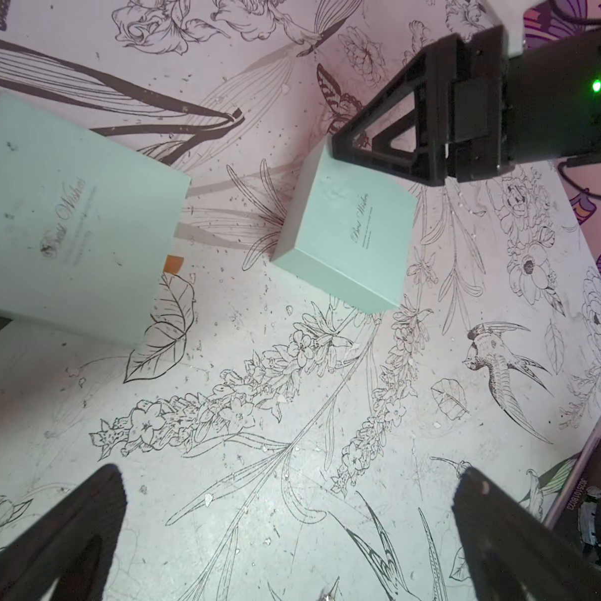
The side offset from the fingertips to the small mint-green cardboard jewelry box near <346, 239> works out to 4 centimeters to the right.
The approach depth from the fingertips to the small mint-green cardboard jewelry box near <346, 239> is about 16 centimeters.
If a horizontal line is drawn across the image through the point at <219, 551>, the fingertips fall above it.
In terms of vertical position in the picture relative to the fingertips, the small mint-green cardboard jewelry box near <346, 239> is further up.
